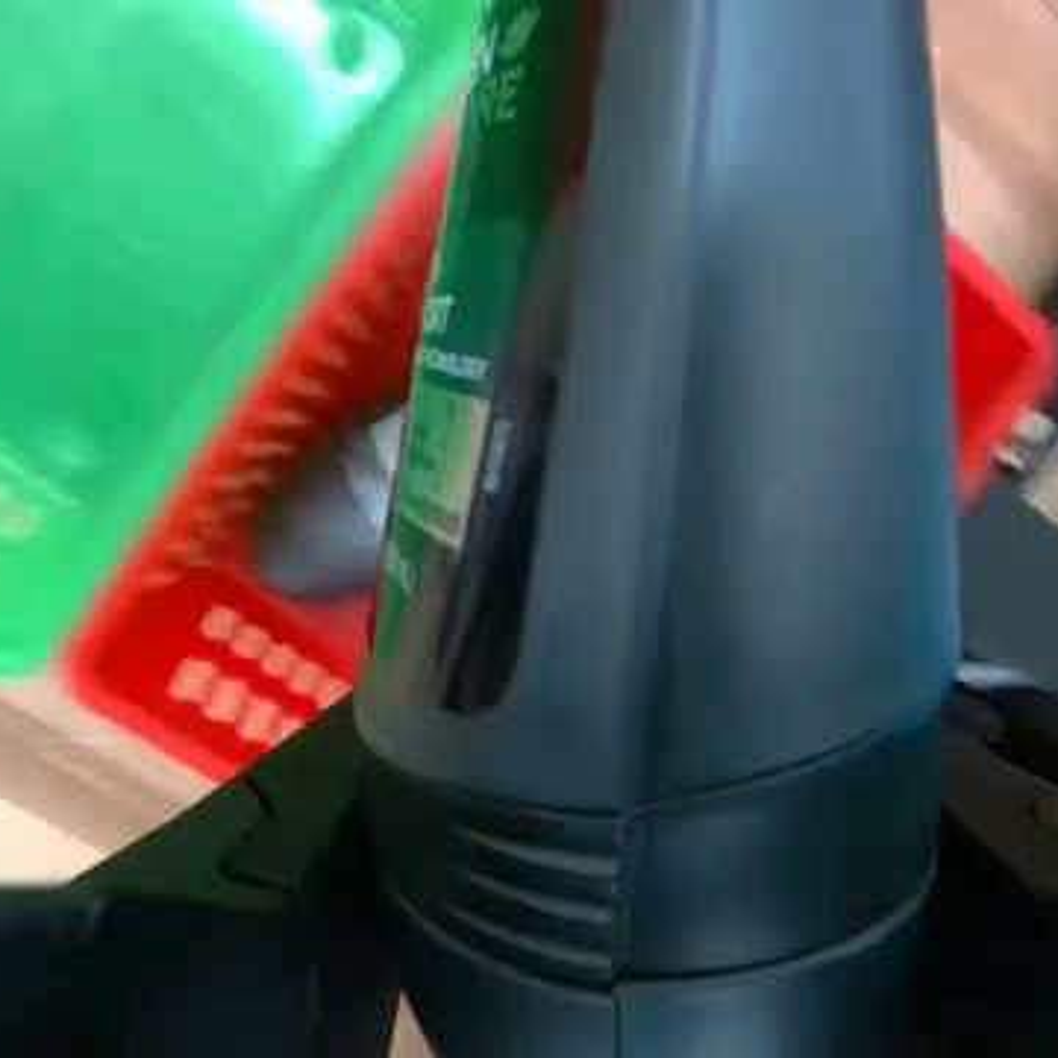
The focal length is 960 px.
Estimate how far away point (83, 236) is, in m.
0.191
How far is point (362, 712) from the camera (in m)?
0.075
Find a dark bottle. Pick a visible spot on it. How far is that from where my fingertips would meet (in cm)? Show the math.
Where the fingertips would meet: pixel (609, 696), depth ≈ 10.9 cm
Dark bottle: pixel (656, 674), depth ≈ 5.8 cm
Ahead = object depth - fingertip depth = 5.8 - 10.9 = -5.1 cm
Right of the fingertips ≈ -0.2 cm
Down from the fingertips ≈ -1.0 cm
Distance = sqrt(ahead^2 + right^2 + down^2) = sqrt((-5.1)^2 + (-0.2)^2 + (-1.0)^2) = 5.2 cm
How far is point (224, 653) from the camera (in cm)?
17.5
